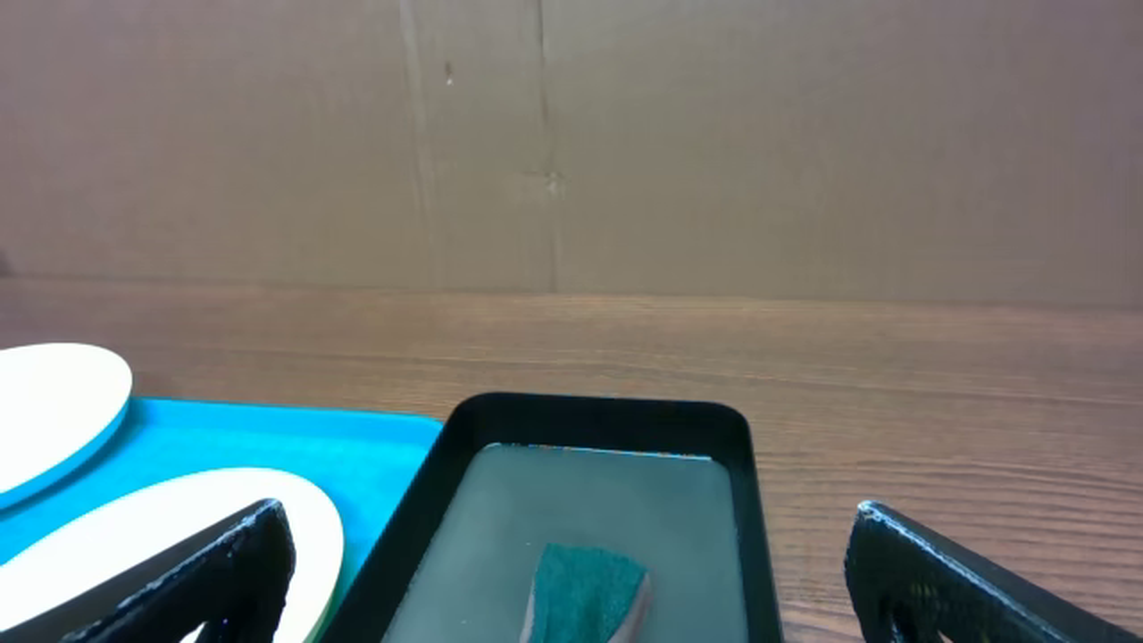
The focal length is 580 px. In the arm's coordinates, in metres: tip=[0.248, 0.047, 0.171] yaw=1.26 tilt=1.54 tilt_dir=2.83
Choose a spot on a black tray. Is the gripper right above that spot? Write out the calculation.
Black tray: pixel (497, 418)
Spot straight below the gripper: below the picture
Offset right in the picture: about -0.058 m
Offset up in the picture: about 0.251 m
Picture right, in the arm's axes = (cos(yaw), sin(yaw)) = (cos(1.26), sin(1.26)) = (0.306, 0.952)
Picture up, in the arm's axes = (-sin(yaw), cos(yaw)) = (-0.952, 0.306)
Move = offset right * picture right + offset up * picture up = -0.058 * (0.306, 0.952) + 0.251 * (-0.952, 0.306) = (-0.257, 0.022) m
New position = tip + move = (0.248, 0.047) + (-0.257, 0.022) = (-0.009, 0.069) m
Distance to move = sqrt((-0.257)^2 + 0.022^2) = 0.258 m
Lined up (within 0.02 m)? 0.258 >= 0.02, so no
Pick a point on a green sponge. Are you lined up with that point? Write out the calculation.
Green sponge: pixel (590, 599)
Spot straight below the gripper: below the picture
Offset right in the picture: about 0.001 m
Offset up in the picture: about 0.106 m
Picture right, in the arm's axes = (cos(yaw), sin(yaw)) = (cos(1.26), sin(1.26)) = (0.306, 0.952)
Picture up, in the arm's axes = (-sin(yaw), cos(yaw)) = (-0.952, 0.306)
Move = offset right * picture right + offset up * picture up = 0.001 * (0.306, 0.952) + 0.106 * (-0.952, 0.306) = (-0.101, 0.033) m
New position = tip + move = (0.248, 0.047) + (-0.101, 0.033) = (0.147, 0.080) m
Distance to move = sqrt((-0.101)^2 + 0.033^2) = 0.106 m
Lined up (within 0.02 m)? 0.106 >= 0.02, so no
